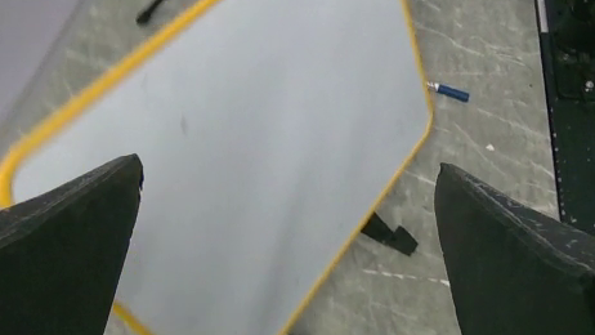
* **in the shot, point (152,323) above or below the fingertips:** below
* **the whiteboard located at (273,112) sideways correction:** 21 mm to the left
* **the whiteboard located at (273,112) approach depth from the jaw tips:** 154 mm
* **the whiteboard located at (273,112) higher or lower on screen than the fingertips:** higher
